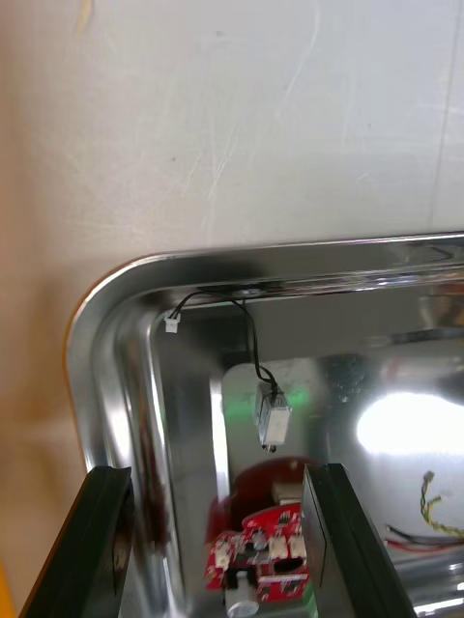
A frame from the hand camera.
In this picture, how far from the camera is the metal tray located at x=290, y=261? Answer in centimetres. 13 centimetres
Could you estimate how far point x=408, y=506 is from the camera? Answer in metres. 0.21 metres
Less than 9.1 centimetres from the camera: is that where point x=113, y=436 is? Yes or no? no
